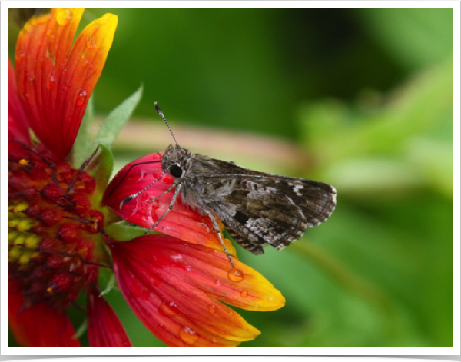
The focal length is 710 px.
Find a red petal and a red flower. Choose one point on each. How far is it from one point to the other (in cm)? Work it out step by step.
Red petal: at (189, 290), depth ≈ 6.3 cm
Red flower: at (86, 224), depth ≈ 6.7 cm
Offset across the image ≈ 1.2 cm
Depth offset = 6.7 − 6.3 = 0.4 cm
Distance = √(offset across the image² + depth offset²) = √(1.2² + 0.4²) = 1.3 cm
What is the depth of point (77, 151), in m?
0.069
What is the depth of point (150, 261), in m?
0.065
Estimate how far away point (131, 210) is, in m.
0.064
